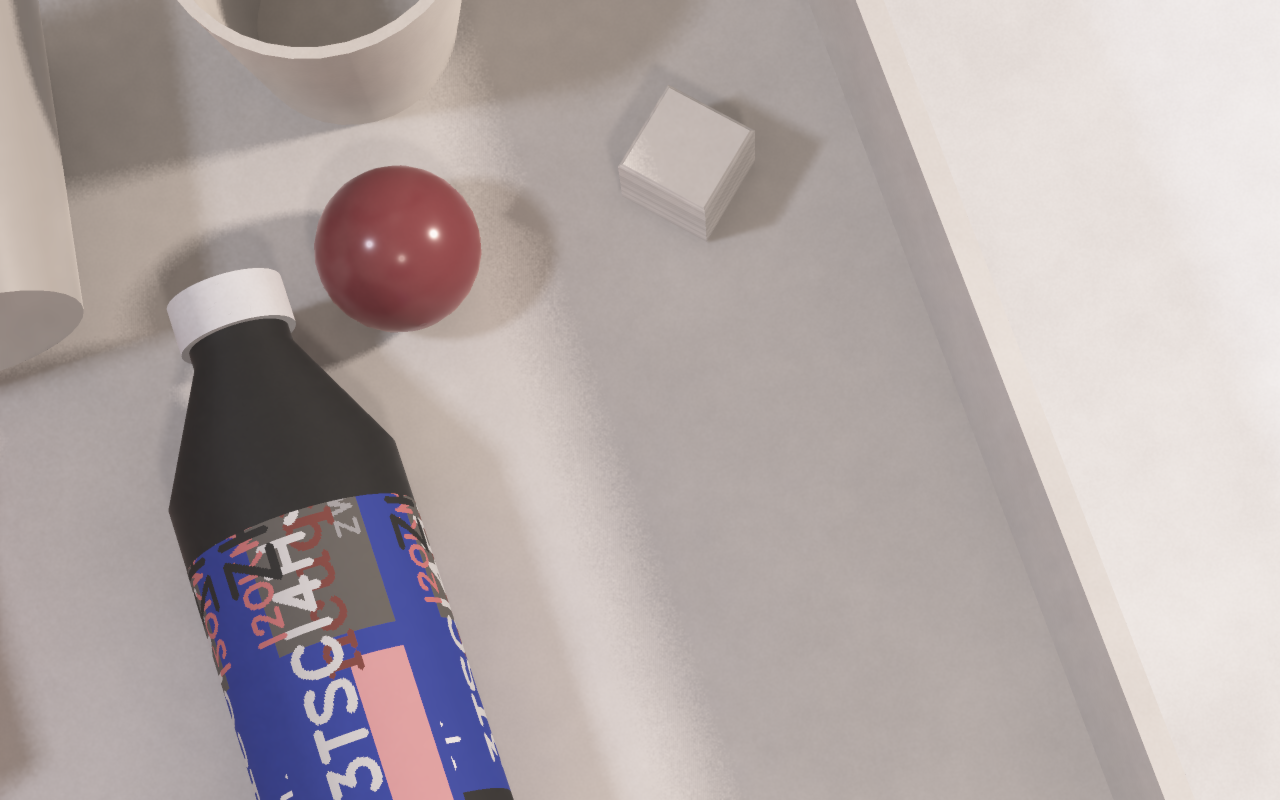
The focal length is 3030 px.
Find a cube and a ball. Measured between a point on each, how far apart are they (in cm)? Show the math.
Cube: at (687, 162), depth ~ 77.7 cm
Ball: at (397, 248), depth ~ 75.7 cm
Gap in the image plane ~ 7.6 cm
Depth gap = 77.7 - 75.7 = 2.0 cm
Straight-line distance = sqrt(gap in the image plane**2 + depth gap**2) = sqrt(7.6**2 + 2.0**2) = 7.9 cm
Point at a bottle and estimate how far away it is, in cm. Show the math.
Pixel: (315, 570)
Edge pixels: (193, 593), (420, 519)
Span in pixels = sqrt((420 - 193)**2 + (593 - 519)**2) = 239 px
Real span ~ 5.8 cm
Depth = focal length * real span / span in pixels = 3030 * 5.8 / 239 = 73.5 cm
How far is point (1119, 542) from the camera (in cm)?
77.7
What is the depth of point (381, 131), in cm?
80.9
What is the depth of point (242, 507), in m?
0.72
